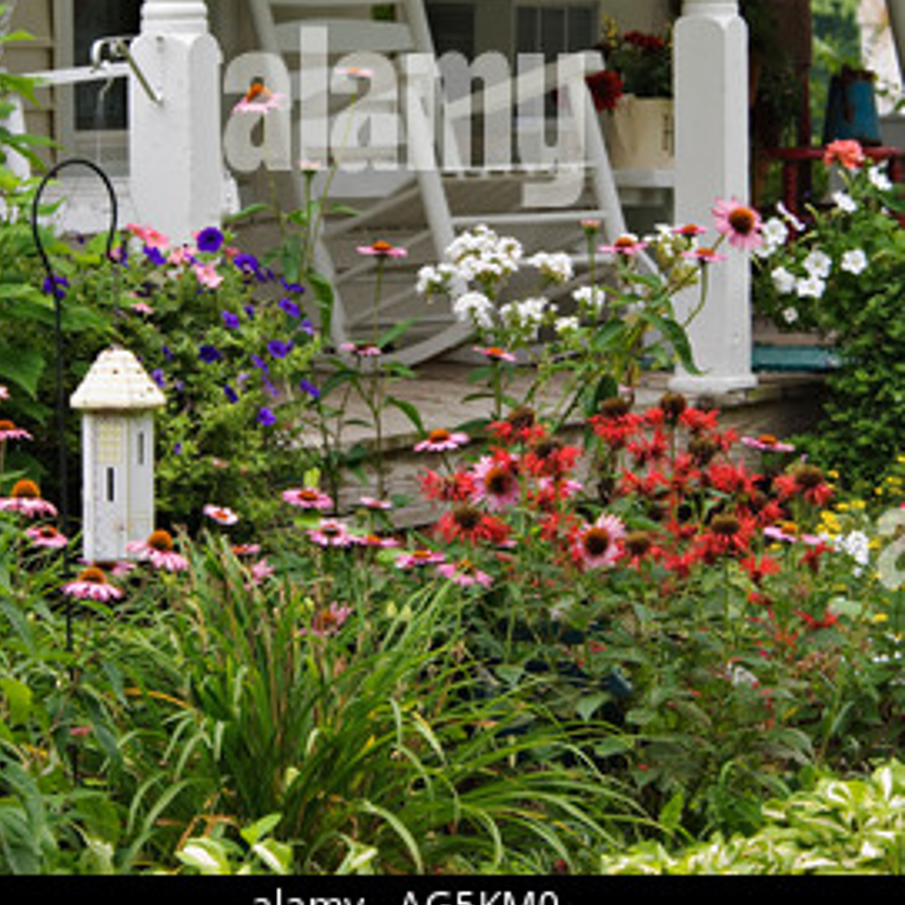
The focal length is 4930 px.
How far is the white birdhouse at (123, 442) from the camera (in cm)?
694.9
